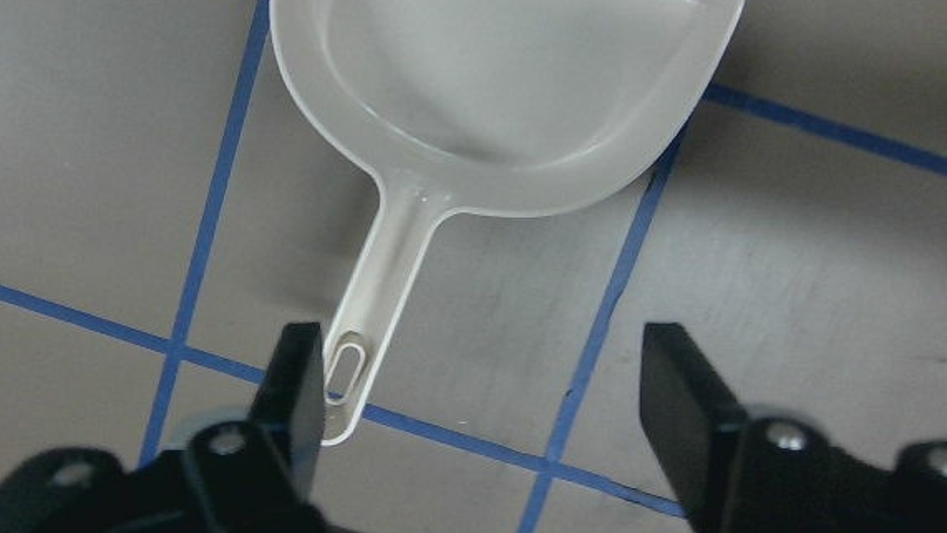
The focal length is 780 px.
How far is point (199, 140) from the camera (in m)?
0.449
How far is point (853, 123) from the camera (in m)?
0.422
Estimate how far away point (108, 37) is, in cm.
44.1
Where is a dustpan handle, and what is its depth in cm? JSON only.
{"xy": [410, 213], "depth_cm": 37.8}
